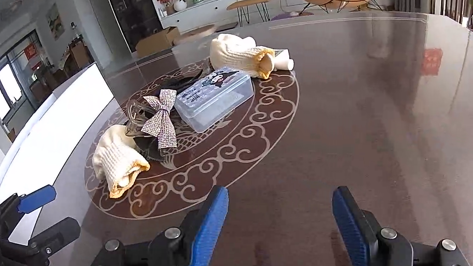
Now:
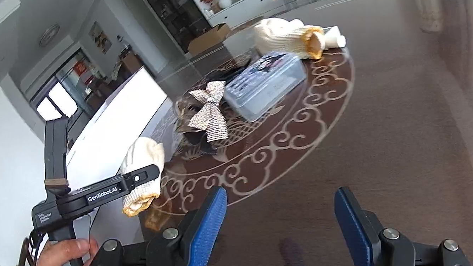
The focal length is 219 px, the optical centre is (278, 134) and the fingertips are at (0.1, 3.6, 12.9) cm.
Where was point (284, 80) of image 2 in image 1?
[233, 96]
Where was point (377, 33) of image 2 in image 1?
[324, 59]
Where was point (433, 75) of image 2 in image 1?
[375, 101]
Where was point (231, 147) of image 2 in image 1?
[178, 156]
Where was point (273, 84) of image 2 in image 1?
[223, 99]
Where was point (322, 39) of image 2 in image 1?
[273, 61]
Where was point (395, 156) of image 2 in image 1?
[333, 173]
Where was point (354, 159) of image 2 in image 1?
[296, 174]
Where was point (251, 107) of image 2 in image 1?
[201, 119]
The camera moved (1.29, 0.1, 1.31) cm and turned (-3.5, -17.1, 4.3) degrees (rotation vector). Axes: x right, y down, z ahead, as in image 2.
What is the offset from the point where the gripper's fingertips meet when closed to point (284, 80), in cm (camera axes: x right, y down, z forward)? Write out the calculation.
In image 1: (233, 96)
Lens distortion: too large to triangulate
Depth by eye ≈ 24.7 cm
Right of the camera = (x - centre x) × depth / focal length = (284 - 278) × 24.7 / 219 = 0.7 cm
Down from the camera = (y - centre y) × depth / focal length = (80 - 134) × 24.7 / 219 = -6.1 cm
Offset = (right, down, depth) - fingertips = (0.7, -6.1, 24.7) - (0.1, 3.6, 12.9) = (0.6, -9.7, 11.8) cm
If I closed now, would that point be between the fingertips? no
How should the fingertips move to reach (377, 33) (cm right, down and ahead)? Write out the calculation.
In image 1: (324, 59)
Lens distortion: too large to triangulate
Depth by eye ≈ 25.9 cm
Right of the camera ≈ 13.8 cm
Down from the camera ≈ -14.1 cm
Offset = (right, down, depth) - fingertips = (13.8, -14.1, 25.9) - (0.1, 3.6, 12.9) = (13.7, -17.7, 13.0) cm
If I closed now, would that point be between the fingertips? no
